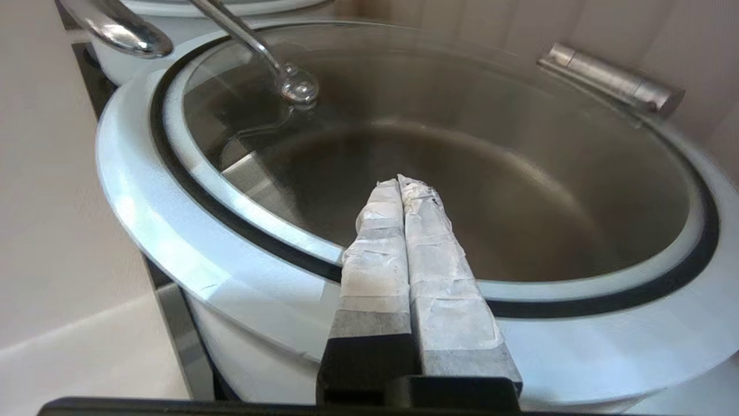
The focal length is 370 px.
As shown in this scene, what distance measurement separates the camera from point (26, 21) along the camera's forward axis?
62.9 cm

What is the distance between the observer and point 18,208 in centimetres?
29.4

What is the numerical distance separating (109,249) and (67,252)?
0.028 meters

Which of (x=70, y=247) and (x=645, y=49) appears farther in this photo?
(x=645, y=49)

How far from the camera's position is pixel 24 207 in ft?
0.969

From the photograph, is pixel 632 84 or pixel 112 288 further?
pixel 632 84

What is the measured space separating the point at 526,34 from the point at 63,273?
47.4cm

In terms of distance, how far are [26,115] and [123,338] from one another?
1.102 feet

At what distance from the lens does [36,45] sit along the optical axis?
0.557m

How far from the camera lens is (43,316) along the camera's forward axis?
0.744 ft

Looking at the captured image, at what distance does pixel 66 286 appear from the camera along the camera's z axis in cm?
24.1

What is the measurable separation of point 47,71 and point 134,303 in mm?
445

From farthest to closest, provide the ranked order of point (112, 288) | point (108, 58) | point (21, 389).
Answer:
point (108, 58), point (112, 288), point (21, 389)

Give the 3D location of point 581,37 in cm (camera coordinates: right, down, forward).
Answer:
(20.9, -16.6, 36.0)

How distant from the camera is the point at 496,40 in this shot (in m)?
0.436

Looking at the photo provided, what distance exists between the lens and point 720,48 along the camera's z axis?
0.931 feet

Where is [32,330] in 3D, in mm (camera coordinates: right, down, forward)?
(-204, 75, 221)

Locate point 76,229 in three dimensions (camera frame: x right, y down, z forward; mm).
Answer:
(-225, 17, 281)

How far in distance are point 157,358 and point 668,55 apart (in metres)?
0.452

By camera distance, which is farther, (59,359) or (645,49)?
(645,49)

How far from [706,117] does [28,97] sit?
2.293 ft

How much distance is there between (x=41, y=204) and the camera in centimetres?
30.0

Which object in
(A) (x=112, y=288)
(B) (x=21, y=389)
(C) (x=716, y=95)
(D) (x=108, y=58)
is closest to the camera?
(B) (x=21, y=389)
